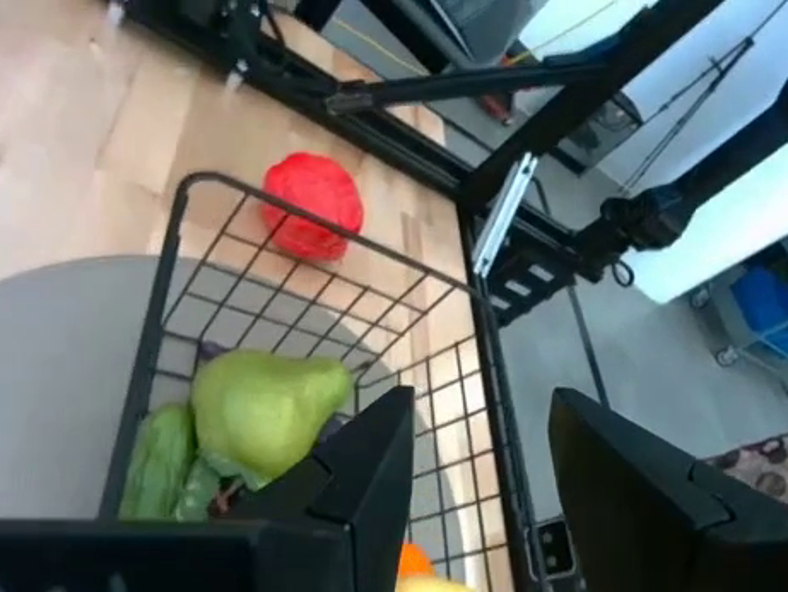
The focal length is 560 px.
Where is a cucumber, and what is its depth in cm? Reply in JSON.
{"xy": [161, 459], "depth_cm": 27.6}
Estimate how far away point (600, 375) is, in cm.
260.4
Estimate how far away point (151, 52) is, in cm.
48.2
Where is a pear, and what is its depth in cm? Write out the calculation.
Location: (269, 397)
Edges: (215, 464), (291, 358)
Span in pixels = sqrt((291 - 215)^2 + (464 - 358)^2) = 130 px
Real span ≈ 7.2 cm
Distance from the camera = focal length * real span / span in pixels = 560 * 7.2 / 130 = 31.0 cm
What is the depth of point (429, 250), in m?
0.632
